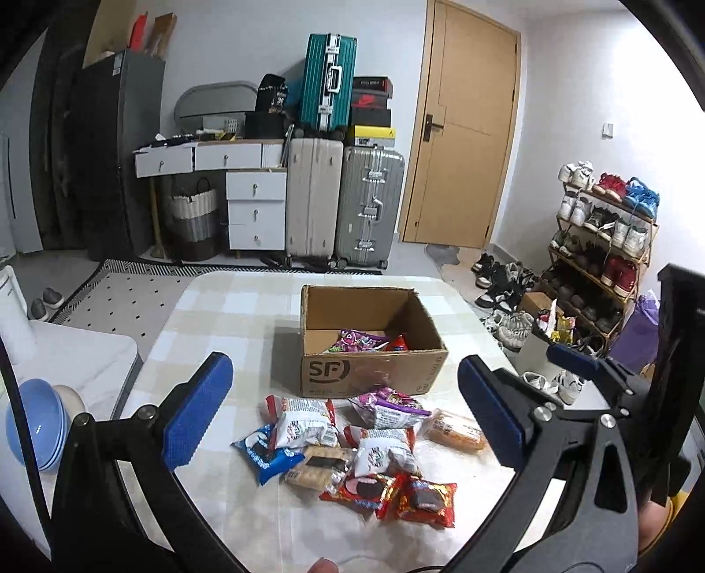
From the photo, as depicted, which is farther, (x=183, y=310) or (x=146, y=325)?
(x=146, y=325)

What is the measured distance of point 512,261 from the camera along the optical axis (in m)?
2.54

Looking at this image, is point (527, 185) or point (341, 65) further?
point (527, 185)

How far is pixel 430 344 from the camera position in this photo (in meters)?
0.46

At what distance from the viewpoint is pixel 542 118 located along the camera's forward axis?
1863 mm

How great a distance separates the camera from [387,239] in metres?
2.02

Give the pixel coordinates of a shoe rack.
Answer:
(604, 247)

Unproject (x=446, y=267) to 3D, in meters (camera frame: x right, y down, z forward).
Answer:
(0.891, -0.100, 2.296)

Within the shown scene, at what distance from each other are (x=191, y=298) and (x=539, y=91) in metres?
3.40

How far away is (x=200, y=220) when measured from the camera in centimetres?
175.3

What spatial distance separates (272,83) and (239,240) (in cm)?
119.3

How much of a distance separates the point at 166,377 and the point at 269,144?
5.154ft

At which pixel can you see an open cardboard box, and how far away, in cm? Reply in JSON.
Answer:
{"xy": [370, 377], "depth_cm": 43.0}

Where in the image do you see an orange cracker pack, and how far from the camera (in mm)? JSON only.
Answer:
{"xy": [454, 434], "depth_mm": 372}

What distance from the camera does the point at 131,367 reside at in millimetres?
504

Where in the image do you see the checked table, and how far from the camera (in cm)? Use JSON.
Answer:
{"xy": [229, 318], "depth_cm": 60.5}

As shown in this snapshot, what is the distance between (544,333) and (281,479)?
1250 mm

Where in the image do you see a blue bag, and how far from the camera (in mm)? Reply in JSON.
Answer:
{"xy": [265, 454], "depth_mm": 311}

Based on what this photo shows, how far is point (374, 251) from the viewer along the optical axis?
2.06 metres

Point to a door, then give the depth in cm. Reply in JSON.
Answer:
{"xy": [463, 132], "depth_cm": 220.1}

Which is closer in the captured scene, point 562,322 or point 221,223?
point 562,322

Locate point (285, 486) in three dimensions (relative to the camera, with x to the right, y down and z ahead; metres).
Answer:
(-0.087, 0.299, 0.298)

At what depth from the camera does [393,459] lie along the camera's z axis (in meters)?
0.32
